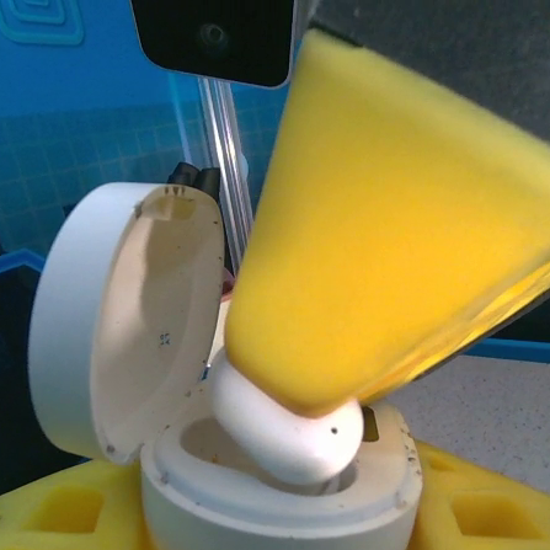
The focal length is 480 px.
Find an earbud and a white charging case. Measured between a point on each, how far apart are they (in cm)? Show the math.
Earbud: pixel (289, 428), depth ≈ 5.6 cm
White charging case: pixel (277, 511), depth ≈ 5.1 cm
Difference in the image plane ≈ 0.8 cm
Depth difference = 5.6 - 5.1 = 0.5 cm
Straight-line distance = √(difference in the image plane² + depth difference²) = √(0.8² + 0.5²) = 0.9 cm
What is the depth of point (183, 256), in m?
0.08
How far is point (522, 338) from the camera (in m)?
0.71
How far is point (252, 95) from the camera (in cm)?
76.9
